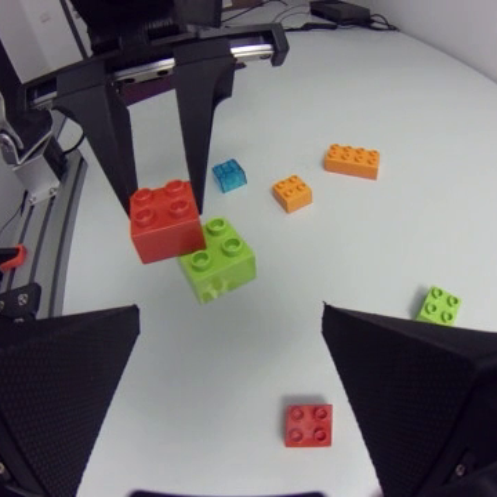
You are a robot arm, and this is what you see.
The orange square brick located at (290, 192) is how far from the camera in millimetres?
~324 mm

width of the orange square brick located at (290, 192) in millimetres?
~38 mm

